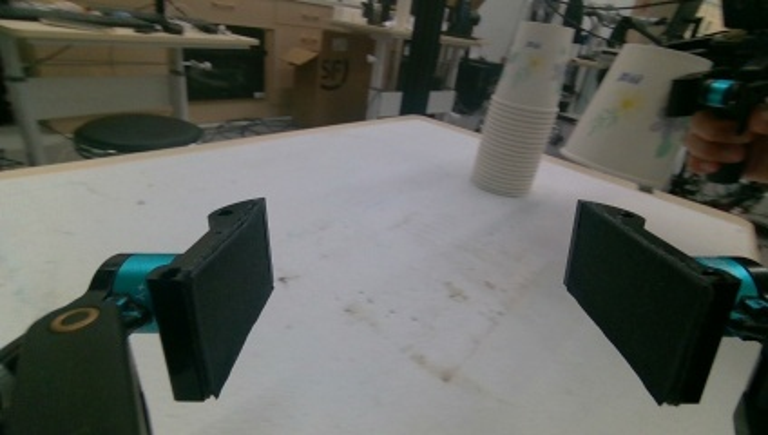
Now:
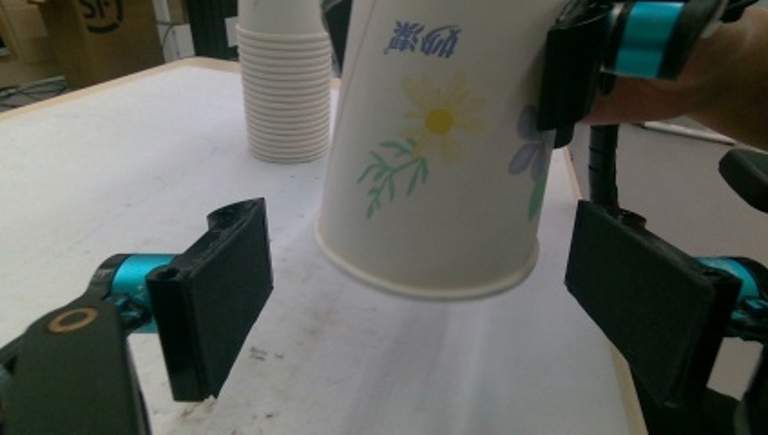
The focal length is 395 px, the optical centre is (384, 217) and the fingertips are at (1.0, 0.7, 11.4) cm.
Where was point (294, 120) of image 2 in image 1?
[515, 165]
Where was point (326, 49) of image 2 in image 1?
[553, 120]
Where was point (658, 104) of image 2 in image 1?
out of view
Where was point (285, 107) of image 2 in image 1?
[512, 154]
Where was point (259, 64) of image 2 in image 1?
[505, 123]
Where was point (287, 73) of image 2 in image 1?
[521, 131]
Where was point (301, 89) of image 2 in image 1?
[526, 144]
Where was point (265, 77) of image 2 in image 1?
[505, 131]
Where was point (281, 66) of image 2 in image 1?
[519, 126]
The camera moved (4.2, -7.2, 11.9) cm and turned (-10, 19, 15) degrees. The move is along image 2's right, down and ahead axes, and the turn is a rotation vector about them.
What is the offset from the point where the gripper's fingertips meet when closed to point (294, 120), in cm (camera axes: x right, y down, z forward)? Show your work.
Same point in image 1: (515, 165)
Lens distortion: small
With the camera's turn undone = (515, 165) rotated by (10, -19, -15) degrees = (357, 81)
Parallax in x = 357 - 294 = 63 px
Pixels from centre = 357 - 384 = -27 px
Depth = (focal length * move right - pixels from centre * move ahead) / parallax = (395 * 4.2 - (-27) * 11.9) / 63 = (1659 - (-321.3)) / 63 = 1980.3 / 63 = 31.4 cm
Right of the camera = (x - centre x) * depth / focal length = (294 - 384) * 31.4 / 395 = -7.2 cm
Down from the camera = (y - centre y) * depth / focal length = (120 - 217) * 31.4 / 395 = -7.7 cm
Offset = (right, down, depth) - fingertips = (-7.2, -7.7, 31.4) - (1.0, 0.7, 11.4) = (-8.2, -8.4, 20.0) cm
Is that point where the fingertips would close? no
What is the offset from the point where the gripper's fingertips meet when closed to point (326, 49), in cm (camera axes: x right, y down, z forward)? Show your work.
Same point in image 1: (553, 120)
Lens distortion: small
With the camera's turn undone = (553, 120) rotated by (10, -19, -15) degrees = (381, 29)
Parallax in x = 381 - 326 = 55 px
Pixels from centre = 381 - 384 = -3 px
Depth = (focal length * move right - pixels from centre * move ahead) / parallax = (395 * 4.2 - (-3) * 11.9) / 55 = (1659 - (-35.7)) / 55 = 1694.7 / 55 = 30.8 cm
Right of the camera = (x - centre x) * depth / focal length = (326 - 384) * 30.8 / 395 = -4.5 cm
Down from the camera = (y - centre y) * depth / focal length = (49 - 217) * 30.8 / 395 = -13.1 cm
Offset = (right, down, depth) - fingertips = (-4.5, -13.1, 30.8) - (1.0, 0.7, 11.4) = (-5.5, -13.8, 19.4) cm
Is that point where the fingertips would close? no
